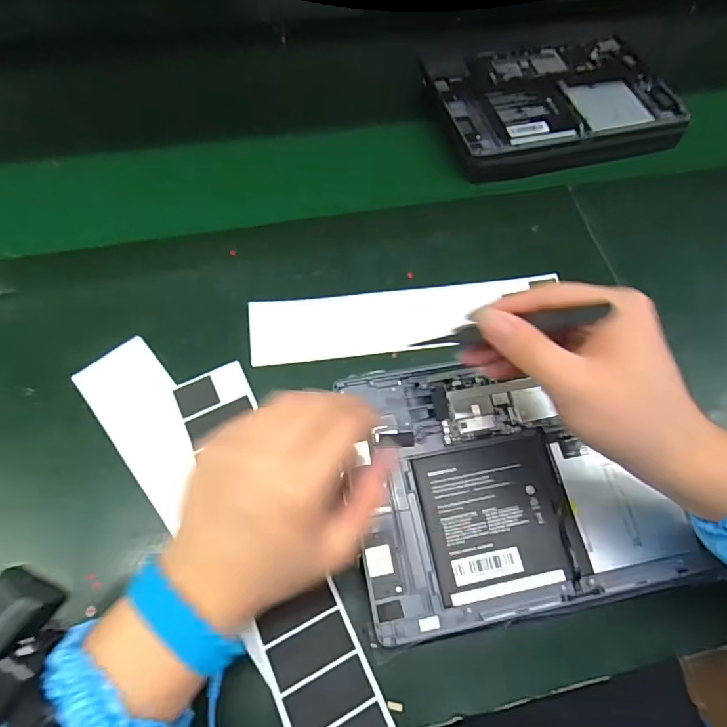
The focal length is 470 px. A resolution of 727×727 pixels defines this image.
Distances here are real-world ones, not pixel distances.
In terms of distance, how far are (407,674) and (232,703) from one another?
0.348 feet

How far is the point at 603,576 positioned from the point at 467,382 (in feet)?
0.487

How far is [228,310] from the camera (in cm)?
39.0

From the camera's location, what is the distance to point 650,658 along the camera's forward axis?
0.982 feet

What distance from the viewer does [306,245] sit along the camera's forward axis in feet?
1.371

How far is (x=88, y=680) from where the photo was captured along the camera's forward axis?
0.675 feet

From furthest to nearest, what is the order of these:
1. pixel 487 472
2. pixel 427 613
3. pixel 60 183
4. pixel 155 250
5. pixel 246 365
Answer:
1. pixel 60 183
2. pixel 155 250
3. pixel 246 365
4. pixel 487 472
5. pixel 427 613

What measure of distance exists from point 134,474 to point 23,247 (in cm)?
30.3

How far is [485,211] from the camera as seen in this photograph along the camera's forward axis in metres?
0.449

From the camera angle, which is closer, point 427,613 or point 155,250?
point 427,613

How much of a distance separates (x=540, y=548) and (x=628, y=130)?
42.9cm

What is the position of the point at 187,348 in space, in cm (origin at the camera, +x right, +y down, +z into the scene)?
(-14.0, -1.2, 37.3)

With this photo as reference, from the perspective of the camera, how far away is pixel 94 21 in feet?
2.419

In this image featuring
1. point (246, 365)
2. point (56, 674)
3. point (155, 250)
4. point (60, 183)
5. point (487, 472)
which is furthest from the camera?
point (60, 183)

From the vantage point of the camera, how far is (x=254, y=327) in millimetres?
379

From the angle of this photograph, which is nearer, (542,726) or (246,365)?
(246,365)

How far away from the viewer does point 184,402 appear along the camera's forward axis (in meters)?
0.350

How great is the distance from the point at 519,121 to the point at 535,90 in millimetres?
56

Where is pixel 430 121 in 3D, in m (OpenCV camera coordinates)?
(0.072, -0.258, 0.497)

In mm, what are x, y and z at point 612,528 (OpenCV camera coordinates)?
(162, 107, 303)

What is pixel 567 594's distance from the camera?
286 mm

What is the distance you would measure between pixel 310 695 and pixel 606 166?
0.526 meters
